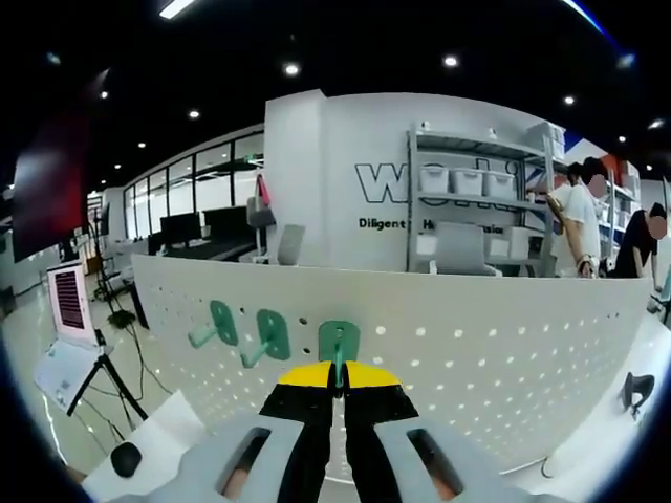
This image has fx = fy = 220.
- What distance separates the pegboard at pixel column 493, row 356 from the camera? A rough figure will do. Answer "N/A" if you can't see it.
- 12 cm
